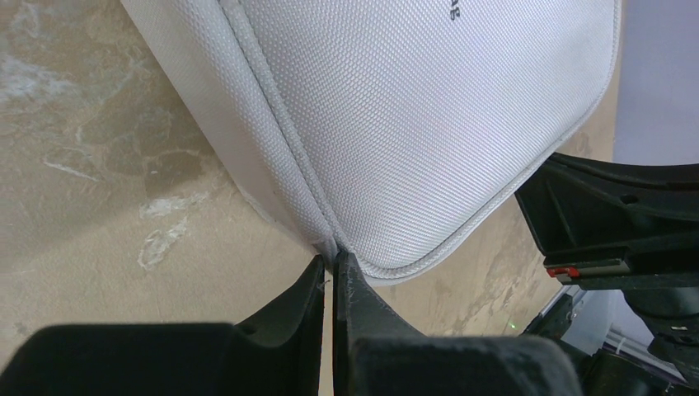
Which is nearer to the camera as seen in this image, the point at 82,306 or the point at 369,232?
the point at 369,232

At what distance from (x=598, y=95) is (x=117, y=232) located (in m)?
0.291

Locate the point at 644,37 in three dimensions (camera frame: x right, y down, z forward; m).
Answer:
(0.391, -0.221, 0.473)

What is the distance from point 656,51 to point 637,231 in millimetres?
424

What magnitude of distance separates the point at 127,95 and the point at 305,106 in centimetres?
10.0

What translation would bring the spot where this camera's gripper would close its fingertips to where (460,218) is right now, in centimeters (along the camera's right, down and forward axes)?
(6.0, -1.7, 2.7)

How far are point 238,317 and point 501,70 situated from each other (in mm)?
203

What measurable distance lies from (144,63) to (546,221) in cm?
25.3

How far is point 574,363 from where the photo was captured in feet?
1.495

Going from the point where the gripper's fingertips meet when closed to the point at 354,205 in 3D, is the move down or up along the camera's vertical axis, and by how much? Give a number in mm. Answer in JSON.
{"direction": "up", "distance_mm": 23}

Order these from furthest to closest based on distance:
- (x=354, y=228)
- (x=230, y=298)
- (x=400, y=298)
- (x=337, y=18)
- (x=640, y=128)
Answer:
(x=640, y=128) → (x=400, y=298) → (x=230, y=298) → (x=354, y=228) → (x=337, y=18)

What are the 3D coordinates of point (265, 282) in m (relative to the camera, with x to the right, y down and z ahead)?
(-0.057, 0.052, 0.228)

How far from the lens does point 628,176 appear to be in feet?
0.690

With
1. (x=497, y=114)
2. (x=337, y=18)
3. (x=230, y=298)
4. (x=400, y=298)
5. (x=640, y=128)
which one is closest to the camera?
(x=337, y=18)

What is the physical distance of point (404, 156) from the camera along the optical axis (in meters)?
0.144

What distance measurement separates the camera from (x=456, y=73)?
5.81 inches

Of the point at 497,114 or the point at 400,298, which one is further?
the point at 400,298

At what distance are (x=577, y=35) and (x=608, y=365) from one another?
1.414 ft

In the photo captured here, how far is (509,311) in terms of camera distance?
1.490 feet

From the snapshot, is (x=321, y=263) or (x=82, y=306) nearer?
(x=321, y=263)

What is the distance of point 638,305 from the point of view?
0.731 ft

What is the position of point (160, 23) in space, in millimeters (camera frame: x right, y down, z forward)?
(-62, -57, 112)

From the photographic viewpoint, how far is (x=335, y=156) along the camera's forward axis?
0.415 feet

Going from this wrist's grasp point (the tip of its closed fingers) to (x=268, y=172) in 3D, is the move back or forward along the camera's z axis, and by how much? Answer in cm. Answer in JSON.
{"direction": "back", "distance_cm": 3.1}

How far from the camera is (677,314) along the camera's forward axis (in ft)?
0.687

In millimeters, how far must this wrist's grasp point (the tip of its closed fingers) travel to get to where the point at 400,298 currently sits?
182

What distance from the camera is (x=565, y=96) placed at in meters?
0.201
